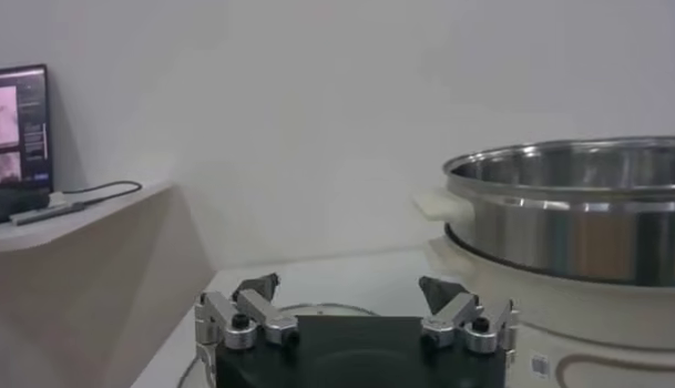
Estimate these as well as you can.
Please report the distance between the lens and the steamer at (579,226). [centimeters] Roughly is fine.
Roughly 28 cm.
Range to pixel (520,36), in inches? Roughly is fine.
Estimated at 26 in.
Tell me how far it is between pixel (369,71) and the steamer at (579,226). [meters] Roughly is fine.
Approximately 0.50 m.
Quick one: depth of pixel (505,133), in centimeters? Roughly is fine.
70 cm, roughly.
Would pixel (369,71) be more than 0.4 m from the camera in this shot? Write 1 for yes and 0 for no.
1
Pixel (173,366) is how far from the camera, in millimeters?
Approximately 481 mm.
